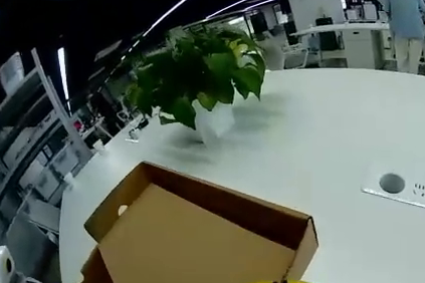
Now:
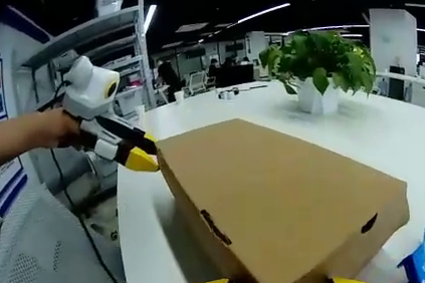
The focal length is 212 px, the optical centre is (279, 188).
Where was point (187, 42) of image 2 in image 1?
[110, 65]
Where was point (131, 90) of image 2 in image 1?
[62, 150]
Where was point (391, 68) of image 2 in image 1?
[317, 21]
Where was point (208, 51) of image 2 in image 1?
[135, 64]
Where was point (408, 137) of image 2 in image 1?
[322, 144]
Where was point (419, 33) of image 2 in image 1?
out of view
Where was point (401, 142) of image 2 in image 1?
[310, 159]
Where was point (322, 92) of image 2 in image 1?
[193, 127]
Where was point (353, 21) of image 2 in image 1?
out of view
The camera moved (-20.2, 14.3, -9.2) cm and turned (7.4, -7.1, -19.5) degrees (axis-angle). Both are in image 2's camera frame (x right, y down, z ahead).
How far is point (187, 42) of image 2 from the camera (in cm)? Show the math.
In image 1: (110, 65)
Lens distortion: too large to triangulate
Depth by eye ≈ 480.2 cm
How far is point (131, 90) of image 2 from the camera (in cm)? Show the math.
In image 1: (62, 150)
Lens distortion: too large to triangulate
Depth by eye ≈ 156.4 cm
